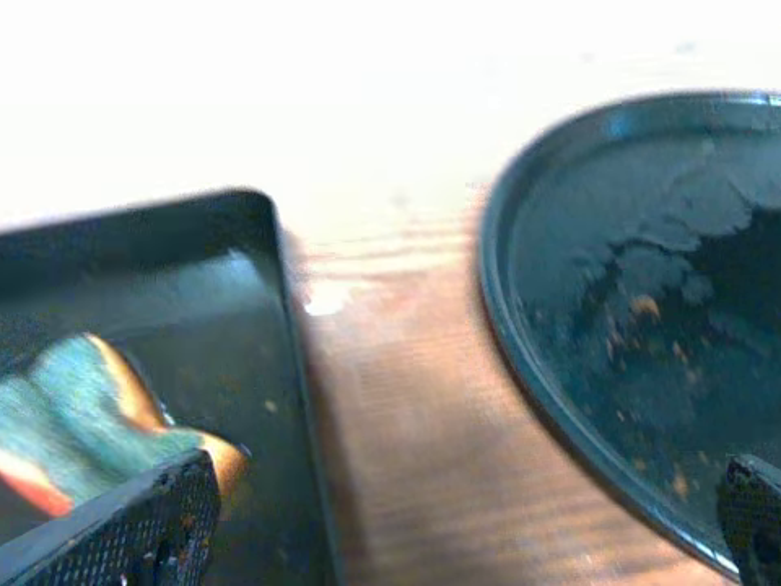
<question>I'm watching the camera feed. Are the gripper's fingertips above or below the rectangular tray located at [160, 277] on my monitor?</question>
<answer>below</answer>
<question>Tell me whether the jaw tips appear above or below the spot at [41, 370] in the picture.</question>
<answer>below</answer>
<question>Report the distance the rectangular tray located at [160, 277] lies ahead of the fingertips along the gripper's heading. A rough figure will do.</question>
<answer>18 centimeters</answer>
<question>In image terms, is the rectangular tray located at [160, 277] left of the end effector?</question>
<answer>yep</answer>
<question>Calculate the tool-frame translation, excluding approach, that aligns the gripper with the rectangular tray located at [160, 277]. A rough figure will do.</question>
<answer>left: 16 centimeters and down: 4 centimeters</answer>
